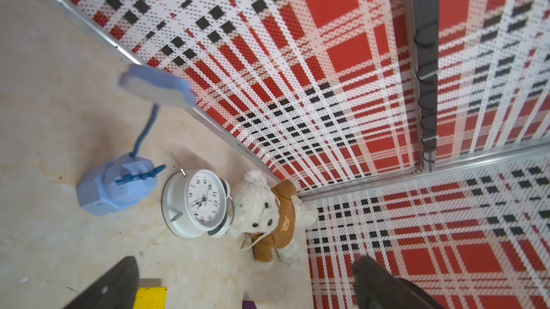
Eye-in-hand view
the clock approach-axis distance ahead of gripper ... 242 millimeters
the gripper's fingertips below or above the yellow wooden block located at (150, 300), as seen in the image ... above
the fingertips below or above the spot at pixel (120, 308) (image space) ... above
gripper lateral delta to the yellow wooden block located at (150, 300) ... left by 127 millimeters
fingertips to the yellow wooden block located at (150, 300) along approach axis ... 116 millimeters
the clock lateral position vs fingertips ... left by 83 millimeters
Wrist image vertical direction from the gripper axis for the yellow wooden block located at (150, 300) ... down
